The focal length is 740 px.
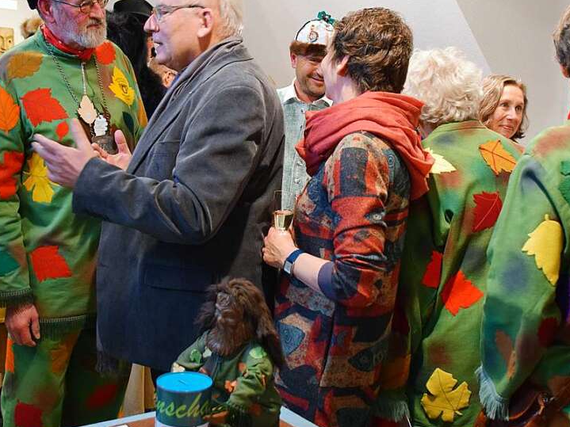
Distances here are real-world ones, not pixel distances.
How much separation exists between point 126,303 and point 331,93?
664mm

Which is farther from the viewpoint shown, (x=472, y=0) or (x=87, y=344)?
(x=472, y=0)

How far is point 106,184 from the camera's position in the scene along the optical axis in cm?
152

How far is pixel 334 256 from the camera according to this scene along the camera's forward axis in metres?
1.50

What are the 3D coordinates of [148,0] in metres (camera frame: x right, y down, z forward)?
(-0.91, -1.42, 4.95)

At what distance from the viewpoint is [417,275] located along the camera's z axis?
1.74 metres

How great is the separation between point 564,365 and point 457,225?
0.51 m

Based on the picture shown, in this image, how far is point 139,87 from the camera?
117 inches

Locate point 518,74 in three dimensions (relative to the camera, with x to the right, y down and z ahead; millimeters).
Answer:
(1195, -711, 3724)

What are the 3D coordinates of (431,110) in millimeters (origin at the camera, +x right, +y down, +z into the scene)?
(375, -263, 1868)

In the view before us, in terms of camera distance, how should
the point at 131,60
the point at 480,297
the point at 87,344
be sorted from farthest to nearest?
the point at 131,60, the point at 87,344, the point at 480,297

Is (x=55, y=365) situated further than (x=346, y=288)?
Yes

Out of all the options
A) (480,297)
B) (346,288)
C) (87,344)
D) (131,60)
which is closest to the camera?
(346,288)

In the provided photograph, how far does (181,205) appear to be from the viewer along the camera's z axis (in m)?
1.47

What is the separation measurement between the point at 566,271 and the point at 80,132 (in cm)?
103

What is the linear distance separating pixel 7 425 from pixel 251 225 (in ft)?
3.13

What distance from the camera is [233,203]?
1574mm

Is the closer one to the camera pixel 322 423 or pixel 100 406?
pixel 322 423

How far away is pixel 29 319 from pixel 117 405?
16.3 inches

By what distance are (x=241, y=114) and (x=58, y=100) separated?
0.69 m

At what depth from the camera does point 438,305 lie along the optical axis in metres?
1.78

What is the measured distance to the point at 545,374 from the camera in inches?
51.5

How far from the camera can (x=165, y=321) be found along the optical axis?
5.33ft
